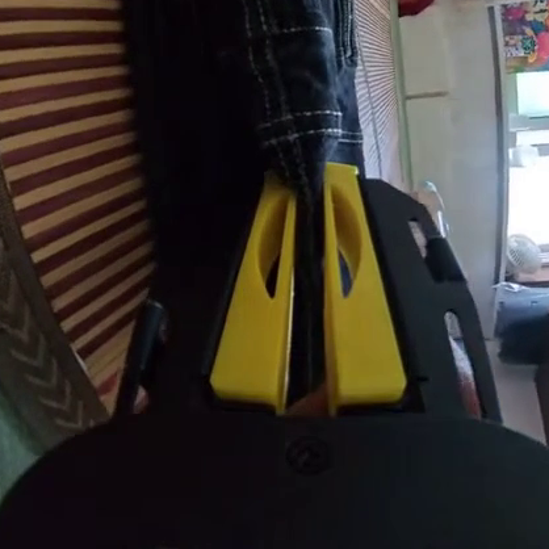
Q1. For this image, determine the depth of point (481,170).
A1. 2.31 m

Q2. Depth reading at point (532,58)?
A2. 1.90 m

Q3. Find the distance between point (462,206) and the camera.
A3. 2.49 m

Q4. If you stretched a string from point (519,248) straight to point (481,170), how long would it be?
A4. 0.76 m

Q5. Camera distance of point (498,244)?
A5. 2.52 m

